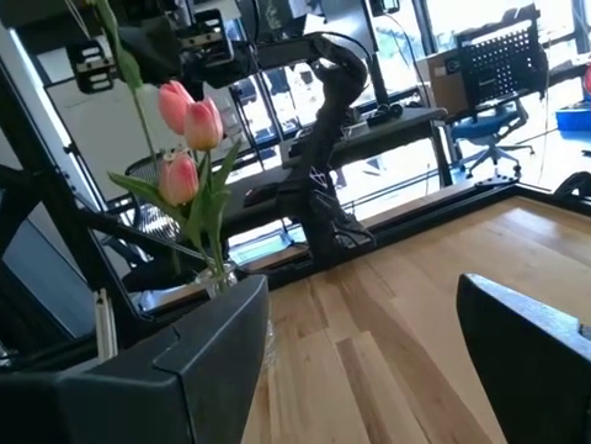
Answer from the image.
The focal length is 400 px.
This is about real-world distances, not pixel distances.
line length point (x=560, y=80) to point (x=430, y=68) = 82 centimetres
point (x=328, y=38) camera range = 69 centimetres
point (x=430, y=68) depth = 223 centimetres
camera range to point (x=468, y=359) = 38 centimetres
